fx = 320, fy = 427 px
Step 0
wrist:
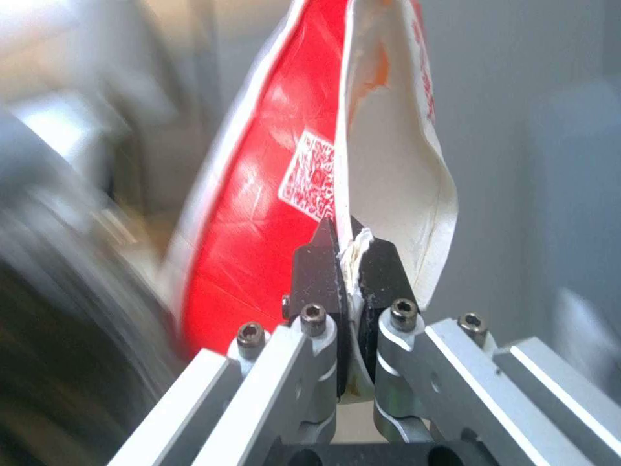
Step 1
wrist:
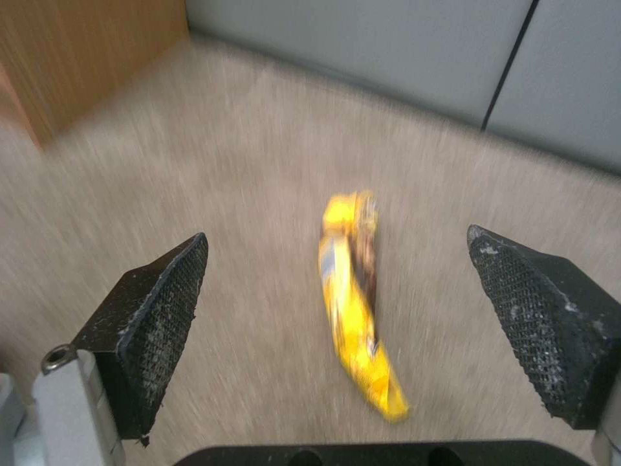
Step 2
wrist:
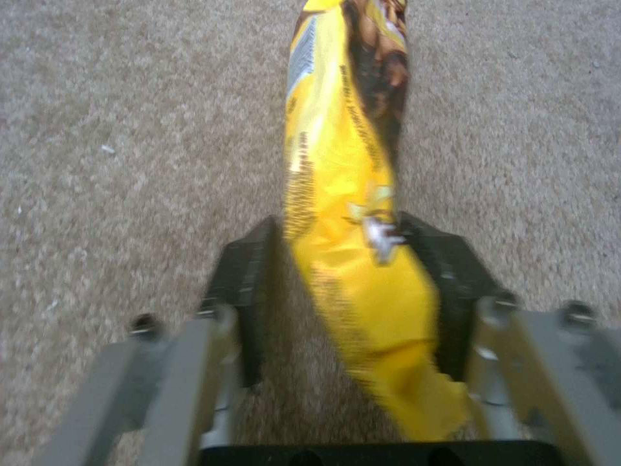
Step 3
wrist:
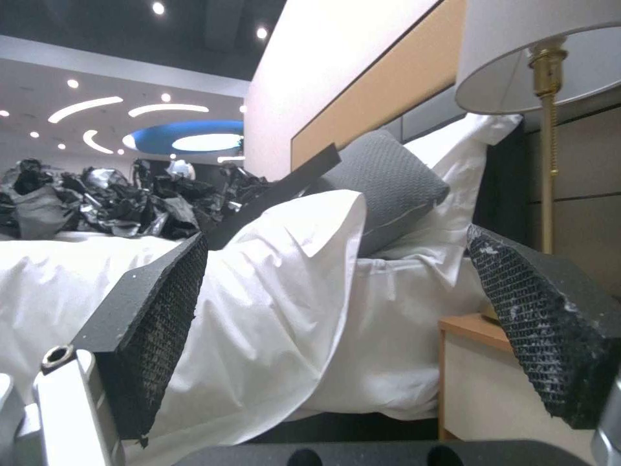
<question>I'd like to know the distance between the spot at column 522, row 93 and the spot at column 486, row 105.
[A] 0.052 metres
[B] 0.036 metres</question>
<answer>A</answer>
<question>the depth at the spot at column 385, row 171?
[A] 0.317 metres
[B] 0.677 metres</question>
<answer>B</answer>
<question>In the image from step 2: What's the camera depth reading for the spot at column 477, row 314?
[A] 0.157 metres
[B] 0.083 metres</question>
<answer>B</answer>
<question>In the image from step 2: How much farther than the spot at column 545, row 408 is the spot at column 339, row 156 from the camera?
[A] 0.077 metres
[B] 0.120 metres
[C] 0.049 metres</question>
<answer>C</answer>
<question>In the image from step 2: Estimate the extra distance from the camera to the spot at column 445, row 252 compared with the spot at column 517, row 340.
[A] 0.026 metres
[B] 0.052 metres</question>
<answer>A</answer>
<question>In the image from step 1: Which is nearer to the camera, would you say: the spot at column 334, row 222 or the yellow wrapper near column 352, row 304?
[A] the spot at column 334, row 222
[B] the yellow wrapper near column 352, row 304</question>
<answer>B</answer>
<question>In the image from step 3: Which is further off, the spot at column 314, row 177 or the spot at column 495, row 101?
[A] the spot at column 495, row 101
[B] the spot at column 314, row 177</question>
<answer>B</answer>
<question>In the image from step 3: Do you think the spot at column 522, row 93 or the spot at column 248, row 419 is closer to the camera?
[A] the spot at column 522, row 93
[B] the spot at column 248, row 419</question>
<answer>B</answer>
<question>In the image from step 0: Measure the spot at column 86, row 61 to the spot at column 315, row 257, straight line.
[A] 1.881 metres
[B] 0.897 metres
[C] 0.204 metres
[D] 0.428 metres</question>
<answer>B</answer>
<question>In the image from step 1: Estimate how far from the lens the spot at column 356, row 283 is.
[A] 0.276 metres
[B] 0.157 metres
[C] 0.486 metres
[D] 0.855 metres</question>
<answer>A</answer>
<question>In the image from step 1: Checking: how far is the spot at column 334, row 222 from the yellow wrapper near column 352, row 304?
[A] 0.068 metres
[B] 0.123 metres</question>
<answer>A</answer>
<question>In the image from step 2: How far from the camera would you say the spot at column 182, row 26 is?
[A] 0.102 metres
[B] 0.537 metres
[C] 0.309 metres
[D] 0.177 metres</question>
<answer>D</answer>
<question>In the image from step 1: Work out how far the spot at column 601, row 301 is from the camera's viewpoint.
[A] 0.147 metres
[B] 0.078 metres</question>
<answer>B</answer>
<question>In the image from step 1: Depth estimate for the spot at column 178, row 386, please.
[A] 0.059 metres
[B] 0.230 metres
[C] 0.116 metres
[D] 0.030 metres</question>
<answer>B</answer>
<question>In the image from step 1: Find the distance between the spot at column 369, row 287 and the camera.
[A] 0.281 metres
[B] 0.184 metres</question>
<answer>A</answer>
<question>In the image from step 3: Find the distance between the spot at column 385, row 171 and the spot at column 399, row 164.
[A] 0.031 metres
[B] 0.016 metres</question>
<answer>A</answer>
